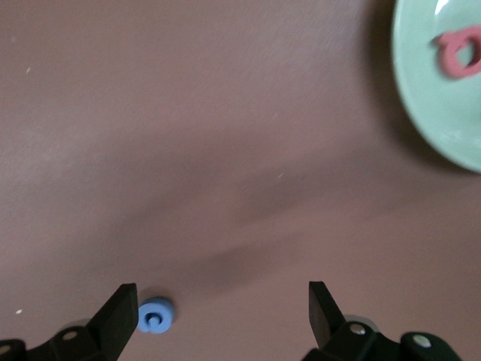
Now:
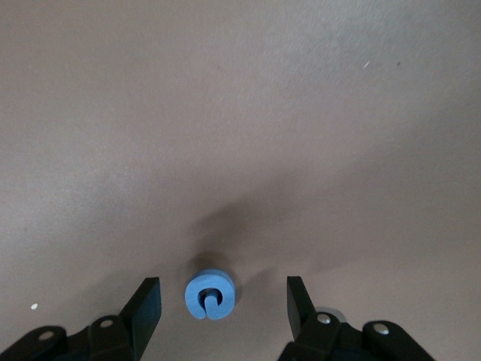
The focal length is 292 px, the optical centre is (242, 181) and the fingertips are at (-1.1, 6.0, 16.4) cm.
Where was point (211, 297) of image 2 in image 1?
[154, 319]
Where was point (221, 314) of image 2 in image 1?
[160, 330]
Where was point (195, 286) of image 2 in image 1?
[143, 310]
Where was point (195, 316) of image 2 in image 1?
[141, 330]
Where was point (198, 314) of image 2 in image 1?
[143, 329]
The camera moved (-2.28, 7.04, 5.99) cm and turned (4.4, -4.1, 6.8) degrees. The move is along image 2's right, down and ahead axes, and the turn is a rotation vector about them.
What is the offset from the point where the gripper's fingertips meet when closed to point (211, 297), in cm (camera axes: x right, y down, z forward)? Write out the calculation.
Same point in image 1: (154, 319)
Lens distortion: small
Corrected for the turn = (154, 319) rotated by (-4.4, 4.1, -6.8) degrees = (192, 353)
Shift in y = 353 - 297 = 56 px
Pixels from centre = 353 - 181 = 172 px
Depth = (focal length · move down - pixels from centre · move ahead) / shift = (292 · 7.04 - 172 · 5.99) / 56 = (2055.68 - 1030.28) / 56 = 1025.4 / 56 = 18.3 cm
Right of the camera = (x - centre x) · depth / focal length = (211 - 242) · 18.3 / 292 = -1.9 cm
Down from the camera = (y - centre y) · depth / focal length = (297 - 181) · 18.3 / 292 = 7.3 cm
From the fingertips = (right, down, depth) - fingertips = (-1.9, 7.3, 18.3) - (-1.1, 6.0, 16.4) = (-0.8, 1.3, 1.9) cm
Would closing now pinch that exact spot? no
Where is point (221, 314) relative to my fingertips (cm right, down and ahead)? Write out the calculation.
Same point in image 1: (160, 330)
Lens distortion: small
Corrected for the turn = (160, 330) rotated by (-4.4, 4.1, -6.8) degrees = (199, 365)
Shift in y = 365 - 314 = 51 px
Pixels from centre = 365 - 181 = 184 px
Depth = (focal length · move down - pixels from centre · move ahead) / shift = (292 · 7.04 - 184 · 5.99) / 51 = (2055.68 - 1102.16) / 51 = 953.52 / 51 = 18.7 cm
Right of the camera = (x - centre x) · depth / focal length = (221 - 242) · 18.7 / 292 = -1.3 cm
Down from the camera = (y - centre y) · depth / focal length = (314 - 181) · 18.7 / 292 = 8.5 cm
From the fingertips = (right, down, depth) - fingertips = (-1.3, 8.5, 18.7) - (-1.1, 6.0, 16.4) = (-0.2, 2.5, 2.3) cm
Would closing now pinch that exact spot? no
